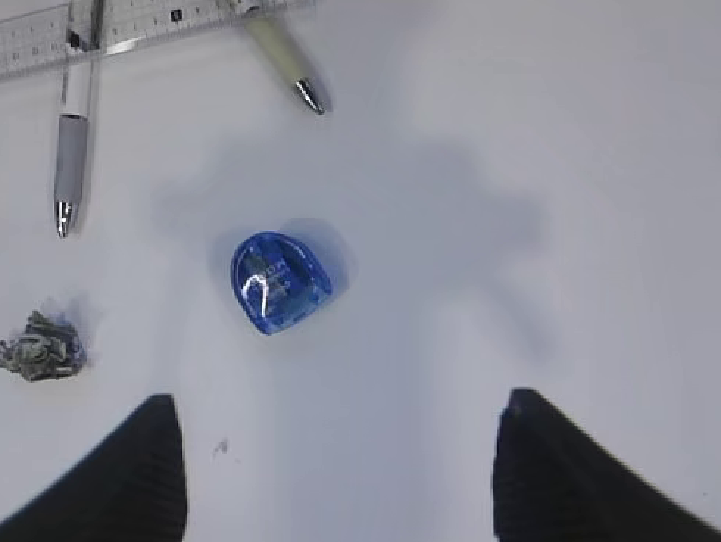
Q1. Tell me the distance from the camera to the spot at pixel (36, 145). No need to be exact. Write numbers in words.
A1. Thirteen inches

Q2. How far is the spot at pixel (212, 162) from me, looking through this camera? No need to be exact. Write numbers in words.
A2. Thirteen inches

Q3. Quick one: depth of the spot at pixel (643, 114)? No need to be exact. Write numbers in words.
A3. Twelve inches

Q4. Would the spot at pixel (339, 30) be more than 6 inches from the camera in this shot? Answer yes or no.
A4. Yes

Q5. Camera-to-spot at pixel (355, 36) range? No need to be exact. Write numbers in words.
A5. Twelve inches

